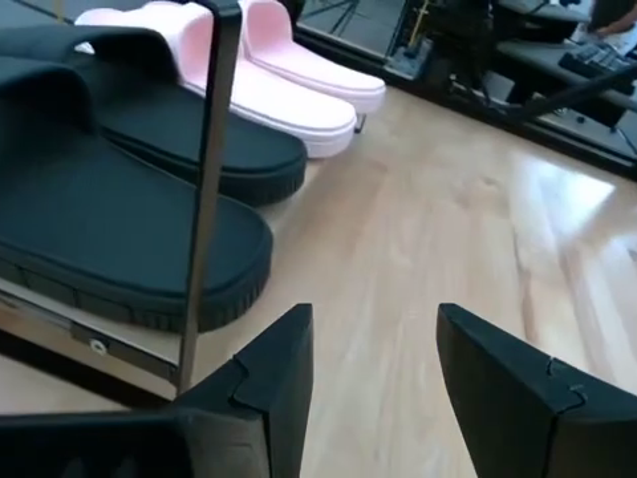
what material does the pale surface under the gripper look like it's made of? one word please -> wood
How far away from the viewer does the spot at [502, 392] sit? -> ~7.2 cm
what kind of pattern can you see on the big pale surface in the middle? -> it has a light wood grain pattern with streaks running along it.
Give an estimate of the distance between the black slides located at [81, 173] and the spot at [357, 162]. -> ~29.0 cm
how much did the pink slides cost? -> i can't tell what the pink slides cost from a photo.
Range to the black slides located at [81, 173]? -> ~20.7 cm
